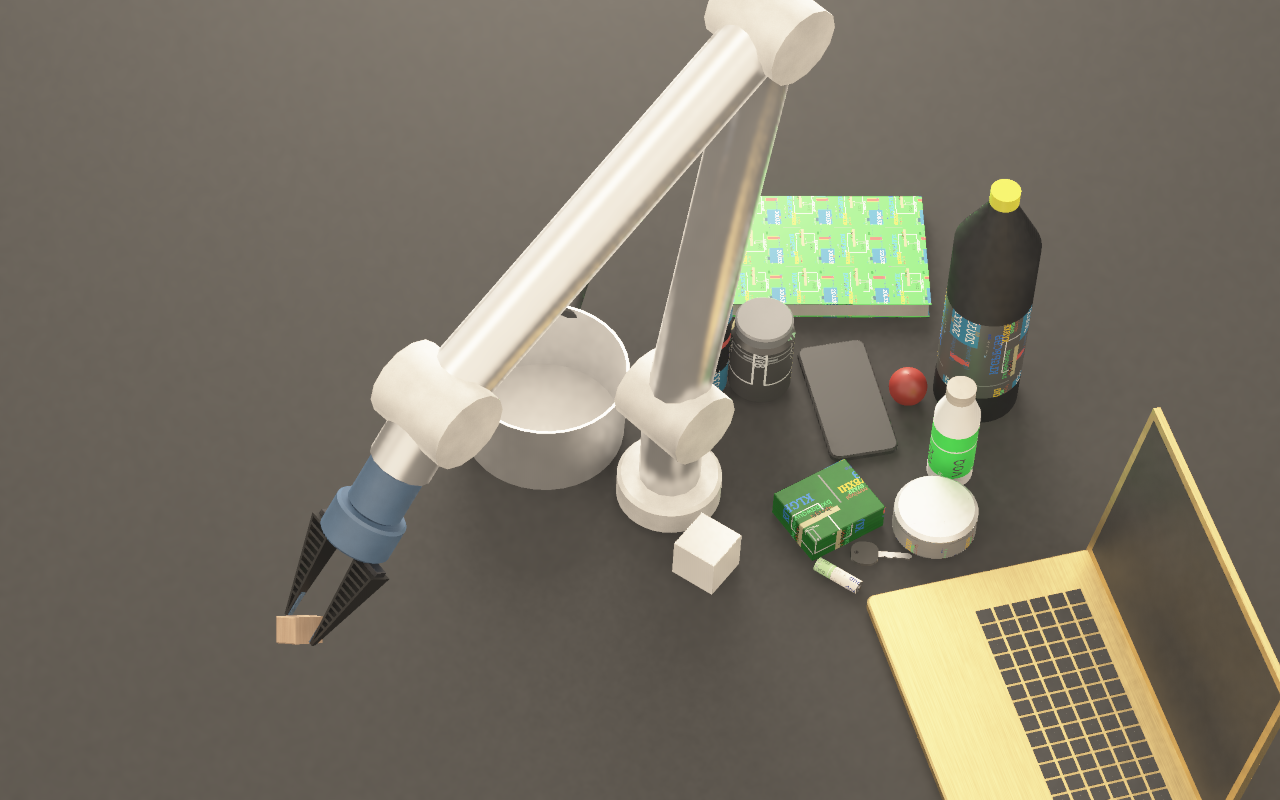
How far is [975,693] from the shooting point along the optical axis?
168.78 inches

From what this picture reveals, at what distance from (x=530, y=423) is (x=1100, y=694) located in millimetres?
652

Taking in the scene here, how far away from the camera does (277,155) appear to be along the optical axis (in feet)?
15.454

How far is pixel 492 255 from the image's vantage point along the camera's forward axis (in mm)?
4633

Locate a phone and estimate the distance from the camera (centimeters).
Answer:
(847, 400), 451.7 centimeters

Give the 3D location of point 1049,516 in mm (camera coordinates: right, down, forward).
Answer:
(415, 118, 4443)

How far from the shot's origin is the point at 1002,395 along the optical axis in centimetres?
449.1

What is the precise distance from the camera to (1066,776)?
4.228 meters

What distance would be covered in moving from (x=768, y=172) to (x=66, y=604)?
0.923 m

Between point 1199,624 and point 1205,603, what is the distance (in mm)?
26

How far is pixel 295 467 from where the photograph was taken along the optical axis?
175.01 inches

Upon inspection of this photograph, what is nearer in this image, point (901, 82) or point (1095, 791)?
point (1095, 791)

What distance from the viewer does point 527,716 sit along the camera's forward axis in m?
4.264

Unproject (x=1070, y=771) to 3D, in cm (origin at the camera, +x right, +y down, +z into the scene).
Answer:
(41.6, 35.9, 423.2)

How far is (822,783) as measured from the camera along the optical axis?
422.8 centimetres

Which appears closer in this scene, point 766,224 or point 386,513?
point 386,513

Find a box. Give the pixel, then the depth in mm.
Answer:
(828, 509), 4397 mm

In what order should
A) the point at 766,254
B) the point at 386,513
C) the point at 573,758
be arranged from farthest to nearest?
the point at 766,254
the point at 573,758
the point at 386,513

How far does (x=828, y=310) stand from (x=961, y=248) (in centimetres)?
27.8
